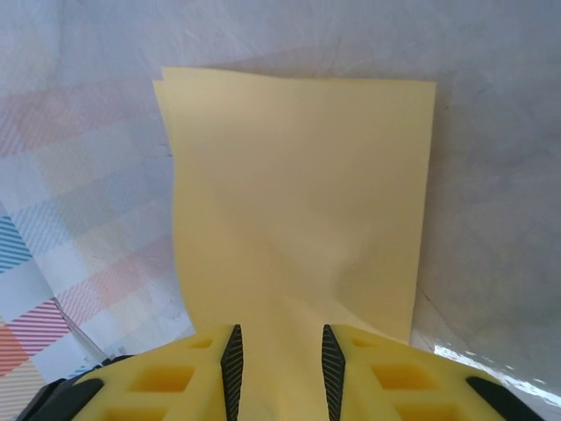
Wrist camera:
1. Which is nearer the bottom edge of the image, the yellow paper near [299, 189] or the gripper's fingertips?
the gripper's fingertips
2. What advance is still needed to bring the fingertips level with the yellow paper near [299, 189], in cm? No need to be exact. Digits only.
2
